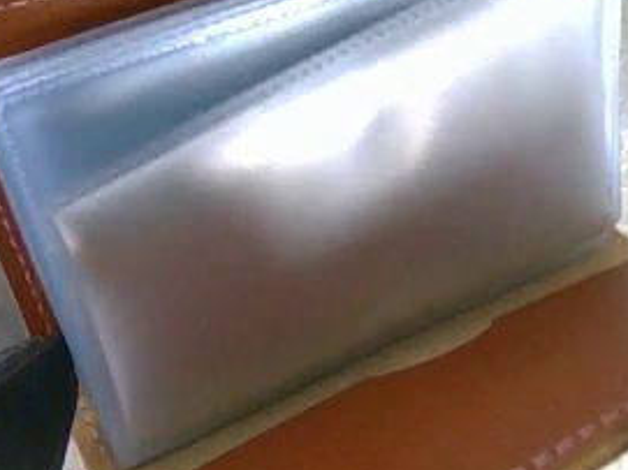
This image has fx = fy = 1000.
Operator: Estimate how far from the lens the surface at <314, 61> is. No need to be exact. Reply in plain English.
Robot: About 0.13m.
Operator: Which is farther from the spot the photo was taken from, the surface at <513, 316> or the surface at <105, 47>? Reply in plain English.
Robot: Farther: the surface at <513, 316>
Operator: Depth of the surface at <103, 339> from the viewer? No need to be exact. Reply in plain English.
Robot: Approximately 0.13m.
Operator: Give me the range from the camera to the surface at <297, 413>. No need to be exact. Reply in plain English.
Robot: It's 0.14m away.
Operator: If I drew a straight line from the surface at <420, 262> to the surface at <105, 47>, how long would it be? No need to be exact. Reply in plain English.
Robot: Best guess: 0.05m.
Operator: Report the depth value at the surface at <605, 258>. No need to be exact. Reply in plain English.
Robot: About 0.16m from the camera.
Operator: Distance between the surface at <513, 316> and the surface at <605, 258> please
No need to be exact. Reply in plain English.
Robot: The distance is about 0.02m.
